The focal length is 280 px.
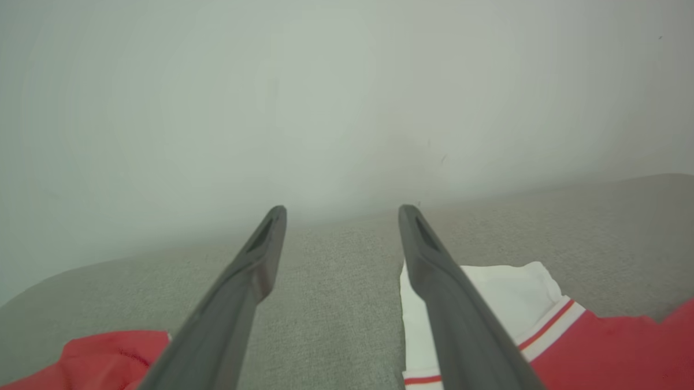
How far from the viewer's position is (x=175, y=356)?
53 mm

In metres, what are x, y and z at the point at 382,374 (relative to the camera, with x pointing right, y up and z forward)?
(0.026, -0.131, 0.196)

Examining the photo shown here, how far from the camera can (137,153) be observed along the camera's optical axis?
0.350m

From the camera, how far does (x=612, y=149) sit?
0.578 metres

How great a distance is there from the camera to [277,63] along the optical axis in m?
0.343

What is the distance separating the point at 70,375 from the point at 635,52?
831 mm

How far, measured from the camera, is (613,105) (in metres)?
0.519

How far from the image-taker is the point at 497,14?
38.1 centimetres

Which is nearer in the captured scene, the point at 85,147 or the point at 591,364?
the point at 591,364

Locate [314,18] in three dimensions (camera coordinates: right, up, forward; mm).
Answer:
(-38, 206, 329)

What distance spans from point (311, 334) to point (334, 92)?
0.297m

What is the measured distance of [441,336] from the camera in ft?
0.239

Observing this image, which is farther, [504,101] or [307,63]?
[504,101]

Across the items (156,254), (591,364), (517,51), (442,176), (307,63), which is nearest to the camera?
(591,364)

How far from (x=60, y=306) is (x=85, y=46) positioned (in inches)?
10.70

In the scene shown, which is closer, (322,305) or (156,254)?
(322,305)

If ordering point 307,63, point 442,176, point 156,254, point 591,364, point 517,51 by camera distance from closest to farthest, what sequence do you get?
point 591,364 → point 156,254 → point 307,63 → point 517,51 → point 442,176

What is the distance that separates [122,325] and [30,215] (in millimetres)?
280

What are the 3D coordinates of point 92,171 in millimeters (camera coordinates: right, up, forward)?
(-331, 31, 345)

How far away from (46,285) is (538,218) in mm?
594

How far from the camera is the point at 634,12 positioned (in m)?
0.430

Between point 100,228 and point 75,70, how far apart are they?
0.218m

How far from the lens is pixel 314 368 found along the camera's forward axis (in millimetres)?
199
